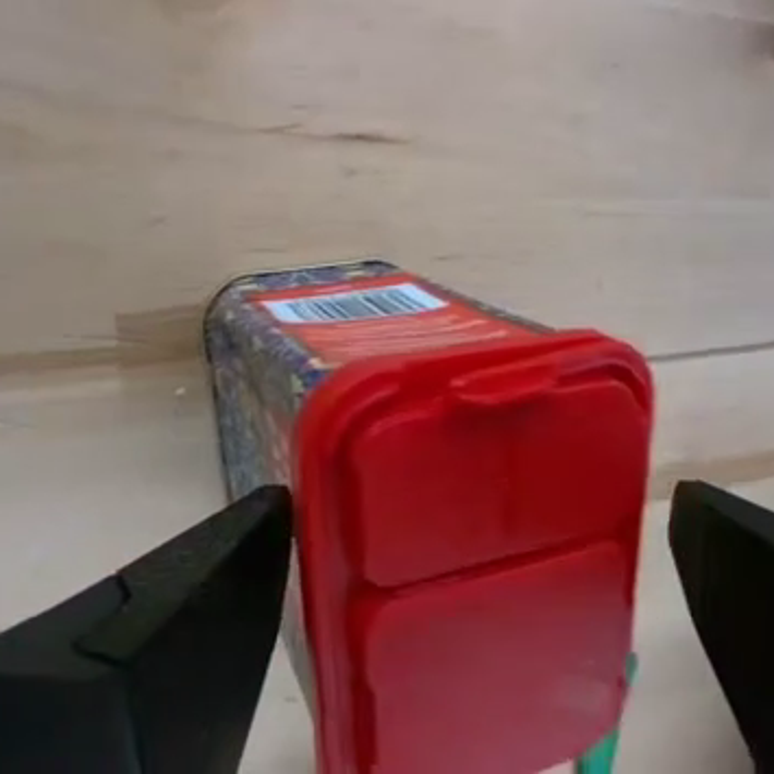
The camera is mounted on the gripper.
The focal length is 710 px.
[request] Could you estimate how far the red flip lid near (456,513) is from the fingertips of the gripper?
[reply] 3.0cm
